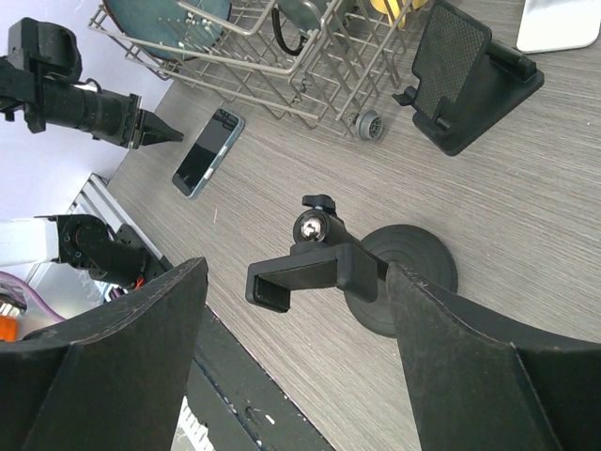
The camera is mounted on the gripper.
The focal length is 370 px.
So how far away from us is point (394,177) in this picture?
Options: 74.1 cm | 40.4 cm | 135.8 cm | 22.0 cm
40.4 cm
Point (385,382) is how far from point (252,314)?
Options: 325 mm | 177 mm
177 mm
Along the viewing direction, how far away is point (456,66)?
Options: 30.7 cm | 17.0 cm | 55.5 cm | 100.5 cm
30.7 cm
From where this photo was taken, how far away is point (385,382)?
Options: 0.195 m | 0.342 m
0.342 m
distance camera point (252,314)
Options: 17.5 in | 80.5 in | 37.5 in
17.5 in
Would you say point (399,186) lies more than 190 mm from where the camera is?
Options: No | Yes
Yes
